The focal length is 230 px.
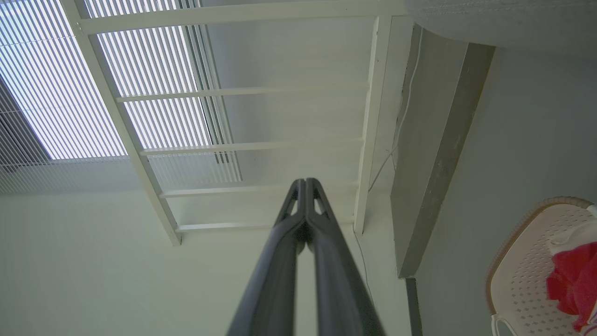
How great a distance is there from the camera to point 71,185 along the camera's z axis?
1.161 meters

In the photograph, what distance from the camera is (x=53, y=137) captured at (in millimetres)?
1077

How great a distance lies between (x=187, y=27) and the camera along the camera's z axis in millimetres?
727

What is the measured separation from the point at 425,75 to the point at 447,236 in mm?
539

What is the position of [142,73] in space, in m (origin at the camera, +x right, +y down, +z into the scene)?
(-0.548, -0.324, 0.785)

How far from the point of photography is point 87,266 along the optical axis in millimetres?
1030

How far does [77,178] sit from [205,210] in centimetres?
73.8

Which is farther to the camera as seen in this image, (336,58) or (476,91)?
(336,58)

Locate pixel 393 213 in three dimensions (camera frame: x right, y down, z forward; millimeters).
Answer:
(438, 219, 1053)

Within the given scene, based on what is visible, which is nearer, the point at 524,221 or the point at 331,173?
the point at 524,221

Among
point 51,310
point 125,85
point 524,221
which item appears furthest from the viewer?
point 51,310

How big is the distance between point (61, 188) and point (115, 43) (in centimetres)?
95.8

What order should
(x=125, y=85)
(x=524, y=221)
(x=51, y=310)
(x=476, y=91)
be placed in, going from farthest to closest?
(x=51, y=310), (x=125, y=85), (x=476, y=91), (x=524, y=221)

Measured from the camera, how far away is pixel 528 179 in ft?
1.525

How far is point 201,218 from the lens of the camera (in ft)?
3.492

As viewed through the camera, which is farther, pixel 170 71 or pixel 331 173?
pixel 331 173

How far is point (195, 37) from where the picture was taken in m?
0.750

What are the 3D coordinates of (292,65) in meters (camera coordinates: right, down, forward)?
(-0.026, -0.391, 0.887)

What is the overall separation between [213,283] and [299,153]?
695mm

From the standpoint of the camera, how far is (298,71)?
2.948 feet

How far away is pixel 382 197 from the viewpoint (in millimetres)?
1089

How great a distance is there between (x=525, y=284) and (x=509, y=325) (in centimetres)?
8.0

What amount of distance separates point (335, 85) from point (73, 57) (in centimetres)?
106.1
